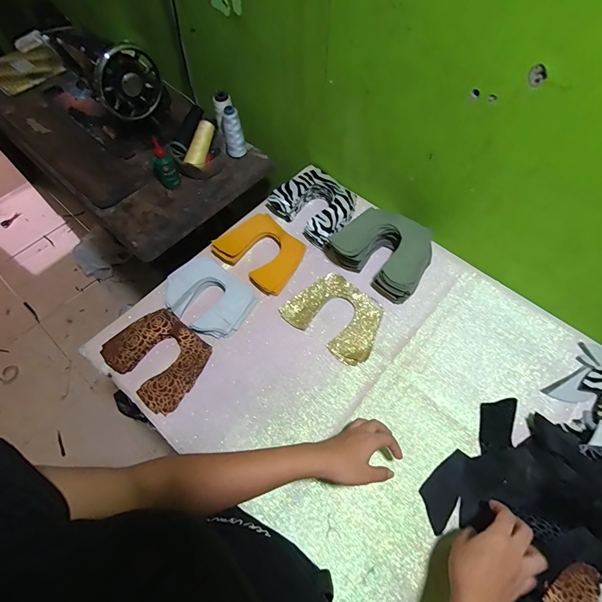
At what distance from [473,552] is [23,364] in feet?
5.576

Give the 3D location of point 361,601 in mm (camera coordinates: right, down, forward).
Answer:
(79, 390, 462)

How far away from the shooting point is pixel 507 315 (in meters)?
0.655

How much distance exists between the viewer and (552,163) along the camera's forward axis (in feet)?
1.596

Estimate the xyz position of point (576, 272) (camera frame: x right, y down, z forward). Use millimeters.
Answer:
(436, -45, 563)

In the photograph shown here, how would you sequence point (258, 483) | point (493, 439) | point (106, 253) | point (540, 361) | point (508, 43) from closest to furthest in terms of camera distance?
point (258, 483) < point (508, 43) < point (493, 439) < point (540, 361) < point (106, 253)

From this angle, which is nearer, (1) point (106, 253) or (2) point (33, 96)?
(2) point (33, 96)

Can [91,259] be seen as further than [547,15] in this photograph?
Yes

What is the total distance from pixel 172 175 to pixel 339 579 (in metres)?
0.808

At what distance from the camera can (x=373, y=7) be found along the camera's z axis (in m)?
0.523

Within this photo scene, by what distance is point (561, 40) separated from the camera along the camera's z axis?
0.396 m

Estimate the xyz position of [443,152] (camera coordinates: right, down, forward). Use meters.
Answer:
(0.235, -0.245, 0.589)

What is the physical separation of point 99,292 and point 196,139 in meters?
1.096

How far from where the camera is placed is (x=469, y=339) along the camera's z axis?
63.7 cm

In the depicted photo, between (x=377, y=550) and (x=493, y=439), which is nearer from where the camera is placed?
(x=377, y=550)

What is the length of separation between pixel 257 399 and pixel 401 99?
551mm

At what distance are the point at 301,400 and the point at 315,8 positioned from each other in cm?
65.6

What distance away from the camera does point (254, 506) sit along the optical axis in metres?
0.514

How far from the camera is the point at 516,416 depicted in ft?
1.857

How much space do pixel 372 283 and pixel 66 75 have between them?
107.4 cm

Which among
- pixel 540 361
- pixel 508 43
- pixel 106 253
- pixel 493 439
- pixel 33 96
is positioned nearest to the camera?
pixel 508 43

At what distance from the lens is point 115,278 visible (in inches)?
63.50

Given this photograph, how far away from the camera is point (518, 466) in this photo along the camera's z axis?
50.1 cm
